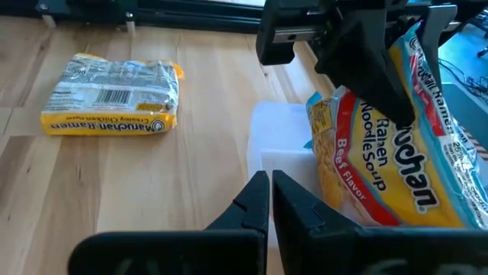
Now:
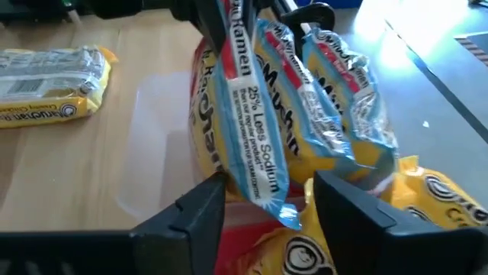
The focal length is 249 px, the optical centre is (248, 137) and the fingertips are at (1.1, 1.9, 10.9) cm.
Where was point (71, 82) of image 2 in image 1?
[157, 97]
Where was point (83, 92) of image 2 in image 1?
[167, 109]
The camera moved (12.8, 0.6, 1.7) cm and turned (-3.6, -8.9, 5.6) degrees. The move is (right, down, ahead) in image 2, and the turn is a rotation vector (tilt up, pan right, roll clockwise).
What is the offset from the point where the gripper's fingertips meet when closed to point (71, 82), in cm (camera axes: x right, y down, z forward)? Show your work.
In image 1: (157, 97)
Lens distortion: small
Without the rotation = (157, 97) rotated by (3.6, 8.9, -5.6) degrees = (194, 90)
Shift in x = 194 - 71 = 123 px
Pixels from centre = 194 - 248 = -54 px
Depth = (focal length * move right - pixels from centre * move ahead) / shift = (249 * 12.8 - (-54) * 1.7) / 123 = (3187.2 - (-91.8)) / 123 = 3279 / 123 = 26.7 cm
Right of the camera: about -19.3 cm
Down from the camera: about -6.0 cm
Offset = (right, down, depth) - fingertips = (-19.3, -6.0, 26.7) - (1.1, 1.9, 10.9) = (-20.4, -7.9, 15.8) cm
Between the fingers? no
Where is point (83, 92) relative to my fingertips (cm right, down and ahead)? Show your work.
In image 1: (167, 109)
Lens distortion: small
Without the rotation = (167, 109) rotated by (3.6, 8.9, -5.6) degrees = (205, 100)
Shift in x = 205 - 83 = 122 px
Pixels from centre = 205 - 248 = -43 px
Depth = (focal length * move right - pixels from centre * move ahead) / shift = (249 * 12.8 - (-43) * 1.7) / 122 = (3187.2 - (-73.1)) / 122 = 3260.3 / 122 = 26.7 cm
Right of the camera: about -18.0 cm
Down from the camera: about -4.8 cm
Offset = (right, down, depth) - fingertips = (-18.0, -4.8, 26.7) - (1.1, 1.9, 10.9) = (-19.1, -6.7, 15.8) cm
Between the fingers? no
